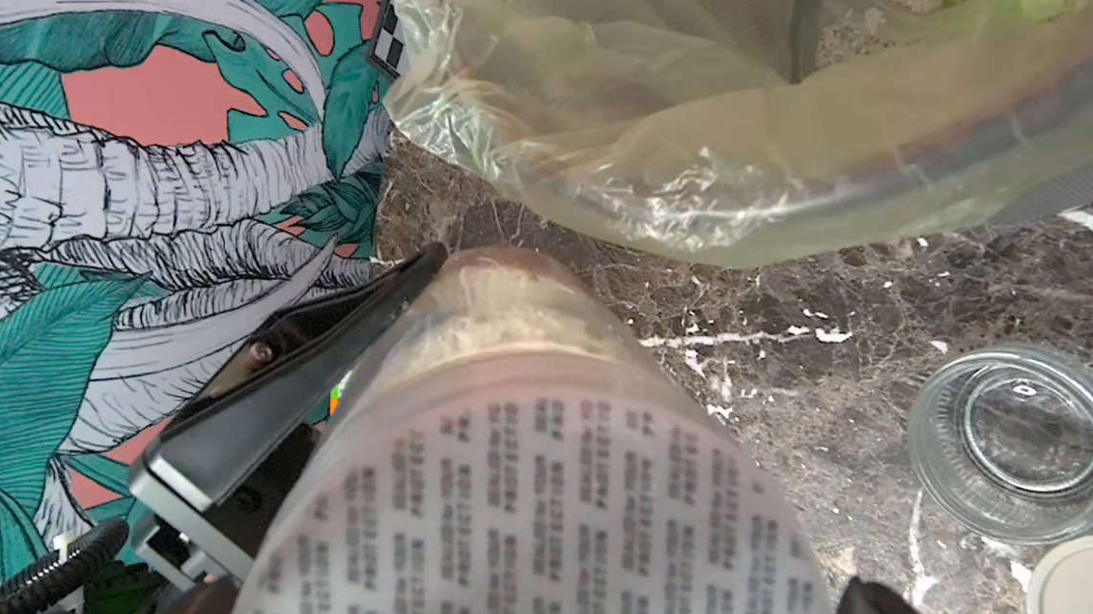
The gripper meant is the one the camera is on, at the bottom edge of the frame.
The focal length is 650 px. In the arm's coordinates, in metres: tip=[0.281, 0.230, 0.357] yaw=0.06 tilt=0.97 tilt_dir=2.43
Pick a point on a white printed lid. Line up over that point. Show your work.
White printed lid: at (535, 599)
Going straight down, the gripper lands at: (534, 613)
Error right in the image ≈ 0.010 m
Error up in the image ≈ 0.007 m
Image right, in the arm's axes = (cos(yaw), sin(yaw)) = (cos(0.06), sin(0.06)) = (0.998, 0.060)
Image up, in the arm's axes = (-sin(yaw), cos(yaw)) = (-0.060, 0.998)
Move = error right × image right + error up × image up = 0.010 × (0.998, 0.060) + 0.007 × (-0.060, 0.998) = (0.010, 0.008) m
New position = tip + move = (0.281, 0.230) + (0.010, 0.008) = (0.291, 0.238) m
Distance to move = √(0.010² + 0.008²) = 0.013 m
Lined up already (within 0.02 m)? 0.013 < 0.02, so yes
